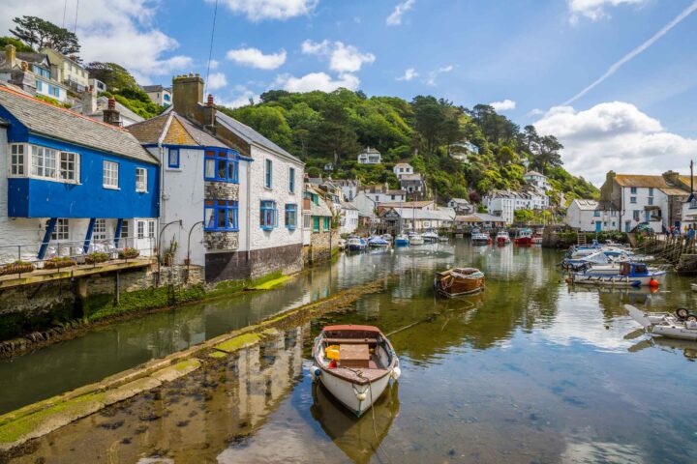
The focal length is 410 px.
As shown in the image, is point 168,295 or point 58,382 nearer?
point 58,382

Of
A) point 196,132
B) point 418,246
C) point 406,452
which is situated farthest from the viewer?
point 418,246

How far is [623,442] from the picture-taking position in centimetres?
1000

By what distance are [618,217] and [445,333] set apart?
6426 cm

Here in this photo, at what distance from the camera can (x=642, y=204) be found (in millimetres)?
67062

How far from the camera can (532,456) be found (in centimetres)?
918

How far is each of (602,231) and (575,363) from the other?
6133 centimetres

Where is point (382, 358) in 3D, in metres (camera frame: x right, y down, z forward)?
(1.06, 3.91, 12.71)

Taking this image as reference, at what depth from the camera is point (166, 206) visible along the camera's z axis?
73.9 ft

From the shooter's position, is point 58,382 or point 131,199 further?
point 131,199

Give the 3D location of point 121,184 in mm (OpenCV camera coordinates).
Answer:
(-10774, -2274, 19469)

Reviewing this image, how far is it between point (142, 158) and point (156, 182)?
1706mm

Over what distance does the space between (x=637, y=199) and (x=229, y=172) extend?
69.5 meters

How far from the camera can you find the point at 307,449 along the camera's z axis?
925 centimetres

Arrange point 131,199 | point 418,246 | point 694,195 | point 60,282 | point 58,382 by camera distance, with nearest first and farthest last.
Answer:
point 58,382, point 60,282, point 131,199, point 694,195, point 418,246

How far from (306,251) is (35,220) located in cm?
2478

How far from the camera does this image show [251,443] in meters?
9.31

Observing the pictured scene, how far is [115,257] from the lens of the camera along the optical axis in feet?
60.5

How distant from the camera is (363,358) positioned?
494 inches

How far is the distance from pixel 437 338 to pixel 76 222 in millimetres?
16692

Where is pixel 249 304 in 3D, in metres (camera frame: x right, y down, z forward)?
(-5.56, 4.04, 23.00)

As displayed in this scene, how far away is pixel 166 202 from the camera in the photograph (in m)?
22.5

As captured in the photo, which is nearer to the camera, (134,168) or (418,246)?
(134,168)
